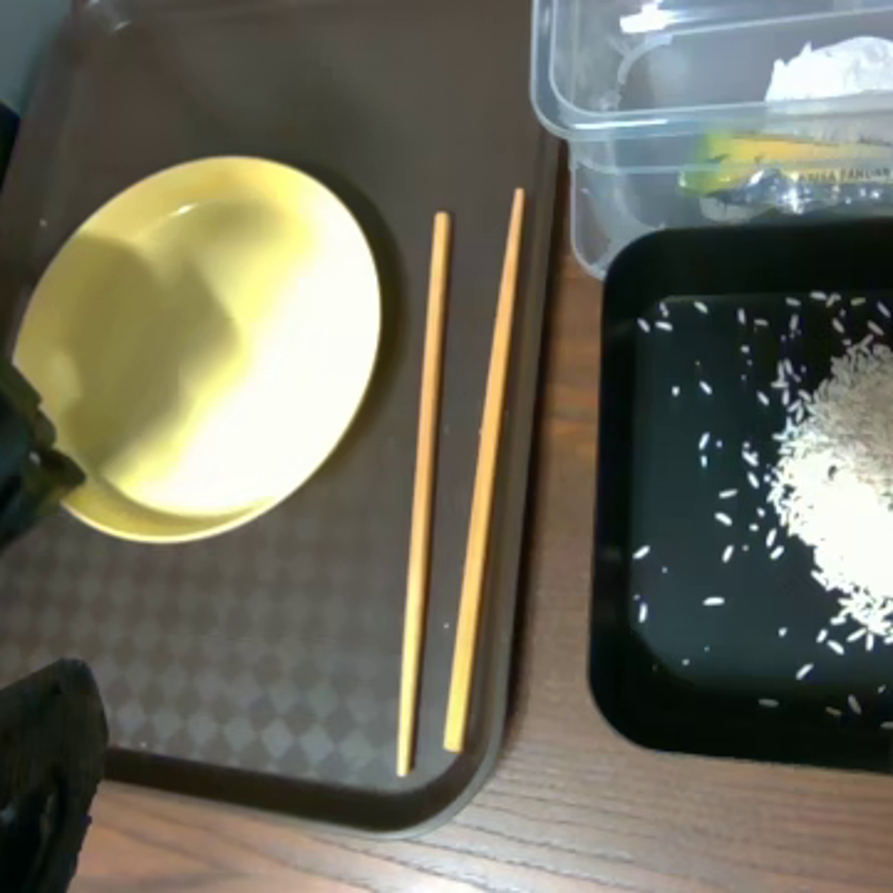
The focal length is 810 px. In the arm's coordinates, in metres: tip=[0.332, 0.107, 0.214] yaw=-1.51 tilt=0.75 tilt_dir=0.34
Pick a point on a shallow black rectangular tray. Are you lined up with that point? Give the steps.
Shallow black rectangular tray: pixel (698, 666)
Spot straight below the gripper: (636, 703)
Error right in the picture ≈ 0.023 m
Error up in the picture ≈ 0.014 m
Picture right, in the arm's axes = (cos(yaw), sin(yaw)) = (cos(-1.51), sin(-1.51)) = (0.061, -0.998)
Picture up, in the arm's axes = (-sin(yaw), cos(yaw)) = (0.998, 0.061)
Move = error right × picture right + error up × picture up = 0.023 × (0.061, -0.998) + 0.014 × (0.998, 0.061) = (0.015, -0.022) m
New position = tip + move = (0.332, 0.107) + (0.015, -0.022) = (0.347, 0.085) m
Length of the move = √(0.015² + (-0.022)²) = 0.027 m
Lined up (within 0.02 m)? 0.027 ≥ 0.02, so no
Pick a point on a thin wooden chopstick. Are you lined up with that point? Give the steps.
Thin wooden chopstick: pixel (472, 599)
Spot straight below the gripper: (636, 703)
Error right in the picture ≈ -0.062 m
Error up in the picture ≈ 0.038 m
Picture right, in the arm's axes = (cos(yaw), sin(yaw)) = (cos(-1.51), sin(-1.51)) = (0.061, -0.998)
Picture up, in the arm's axes = (-sin(yaw), cos(yaw)) = (0.998, 0.061)
Move = error right × picture right + error up × picture up = -0.062 × (0.061, -0.998) + 0.038 × (0.998, 0.061) = (0.034, 0.064) m
New position = tip + move = (0.332, 0.107) + (0.034, 0.064) = (0.366, 0.171) m
Length of the move = √(0.034² + 0.064²) = 0.072 m
Lined up (within 0.02 m)? 0.072 ≥ 0.02, so no
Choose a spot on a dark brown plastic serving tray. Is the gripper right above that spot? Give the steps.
Dark brown plastic serving tray: pixel (234, 631)
Spot straight below the gripper: (636, 703)
Error right in the picture ≈ -0.170 m
Error up in the picture ≈ 0.026 m
Picture right, in the arm's axes = (cos(yaw), sin(yaw)) = (cos(-1.51), sin(-1.51)) = (0.061, -0.998)
Picture up, in the arm's axes = (-sin(yaw), cos(yaw)) = (0.998, 0.061)
Move = error right × picture right + error up × picture up = -0.170 × (0.061, -0.998) + 0.026 × (0.998, 0.061) = (0.016, 0.171) m
New position = tip + move = (0.332, 0.107) + (0.016, 0.171) = (0.348, 0.278) m
Length of the move = √(0.016² + 0.171²) = 0.172 m
Lined up (within 0.02 m)? 0.172 ≥ 0.02, so no
